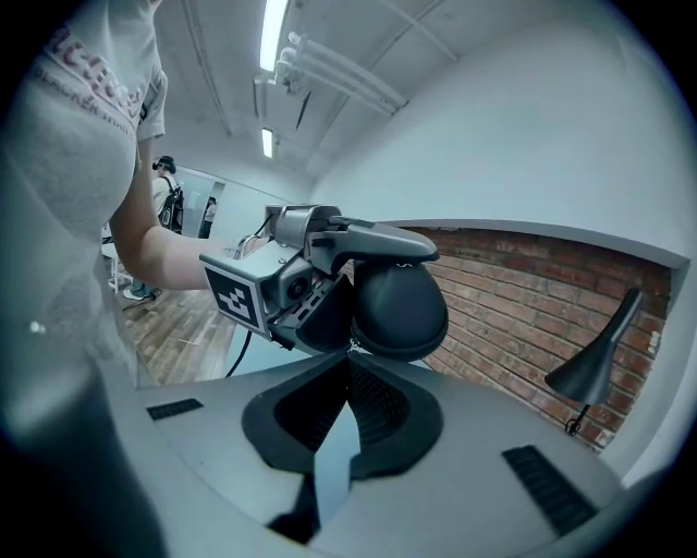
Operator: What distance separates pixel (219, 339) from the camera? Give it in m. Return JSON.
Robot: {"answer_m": 1.471}
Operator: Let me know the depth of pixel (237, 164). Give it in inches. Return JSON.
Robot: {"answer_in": 129.9}
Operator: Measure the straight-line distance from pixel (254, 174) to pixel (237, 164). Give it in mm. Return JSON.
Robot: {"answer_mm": 534}
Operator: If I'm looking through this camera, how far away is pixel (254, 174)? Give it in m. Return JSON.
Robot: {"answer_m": 3.565}
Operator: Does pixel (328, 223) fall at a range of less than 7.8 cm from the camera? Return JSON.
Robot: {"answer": false}
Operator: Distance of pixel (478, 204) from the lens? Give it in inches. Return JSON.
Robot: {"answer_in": 21.4}
